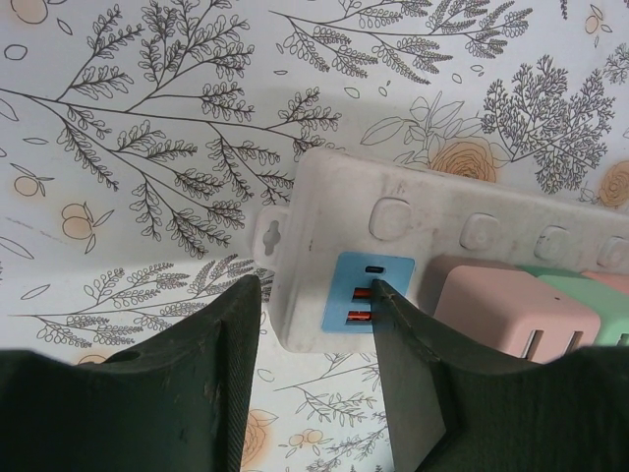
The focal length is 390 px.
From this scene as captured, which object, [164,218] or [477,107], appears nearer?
[164,218]

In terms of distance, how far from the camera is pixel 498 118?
0.175 m

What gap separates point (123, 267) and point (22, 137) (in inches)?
2.17

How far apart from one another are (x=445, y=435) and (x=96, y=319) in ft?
0.463

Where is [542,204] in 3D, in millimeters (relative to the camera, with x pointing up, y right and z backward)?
(13, 95, -157)

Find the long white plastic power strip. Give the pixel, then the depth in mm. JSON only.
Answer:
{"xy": [432, 192], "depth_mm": 139}

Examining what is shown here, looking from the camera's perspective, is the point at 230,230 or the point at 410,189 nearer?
the point at 410,189

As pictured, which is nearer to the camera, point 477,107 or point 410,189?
point 410,189

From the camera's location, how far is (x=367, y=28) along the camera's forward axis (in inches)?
5.70

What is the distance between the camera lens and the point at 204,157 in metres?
0.144

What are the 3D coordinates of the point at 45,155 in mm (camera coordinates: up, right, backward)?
(27, -89, -128)

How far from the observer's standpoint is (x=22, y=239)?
0.443 ft

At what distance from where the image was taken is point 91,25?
12.0 cm

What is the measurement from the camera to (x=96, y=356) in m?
0.158

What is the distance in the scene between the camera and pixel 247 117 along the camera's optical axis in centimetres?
14.3

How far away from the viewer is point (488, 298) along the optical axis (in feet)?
0.401

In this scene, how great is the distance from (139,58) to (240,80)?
3.4 centimetres

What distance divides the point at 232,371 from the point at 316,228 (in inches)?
2.06
